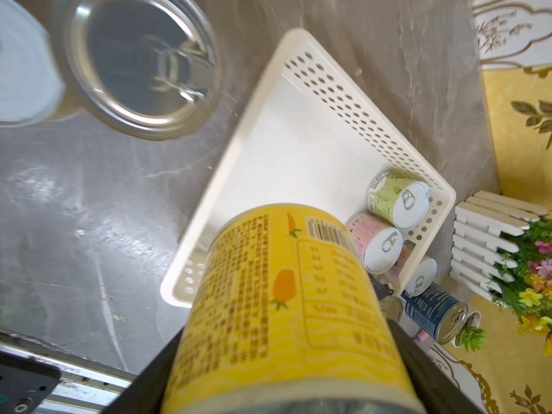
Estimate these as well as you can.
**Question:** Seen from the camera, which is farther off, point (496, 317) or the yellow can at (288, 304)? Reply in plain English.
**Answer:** Depth comparison of point (496, 317) and the yellow can at (288, 304): the farther is point (496, 317).

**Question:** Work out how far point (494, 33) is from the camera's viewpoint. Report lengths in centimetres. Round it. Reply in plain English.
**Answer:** The depth of point (494, 33) is 36 centimetres.

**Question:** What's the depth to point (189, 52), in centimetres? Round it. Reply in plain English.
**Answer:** Point (189, 52) appears at a camera distance of 14 centimetres.

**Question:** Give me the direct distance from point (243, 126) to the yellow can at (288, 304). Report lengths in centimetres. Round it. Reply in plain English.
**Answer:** The vector from point (243, 126) to the yellow can at (288, 304) has a length of 17 centimetres.

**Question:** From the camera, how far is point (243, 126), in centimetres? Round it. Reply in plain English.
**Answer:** The distance from the camera to point (243, 126) comes out to 20 centimetres.

